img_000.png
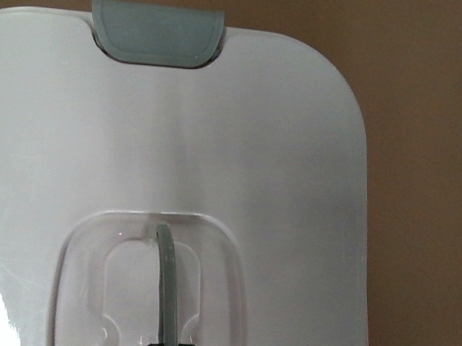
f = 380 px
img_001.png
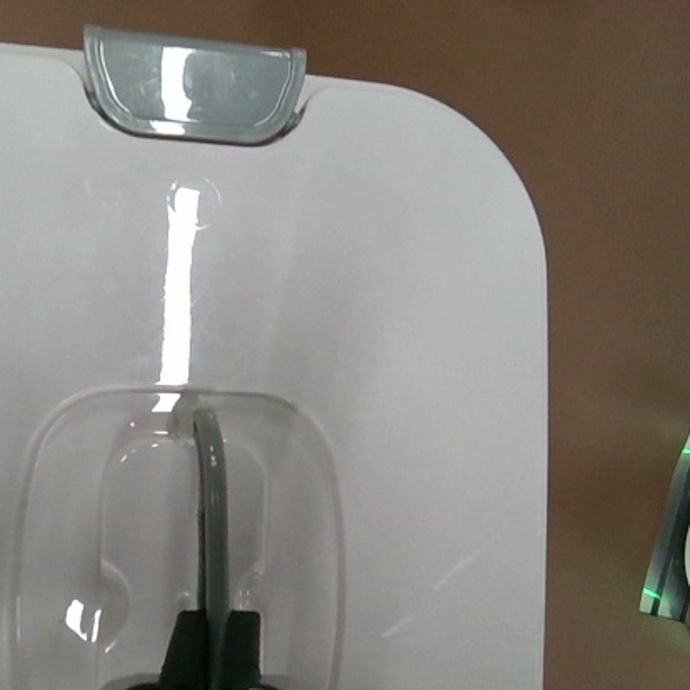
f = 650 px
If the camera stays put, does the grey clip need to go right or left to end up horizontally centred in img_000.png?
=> Right.
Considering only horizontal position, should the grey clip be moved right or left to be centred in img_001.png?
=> Right.
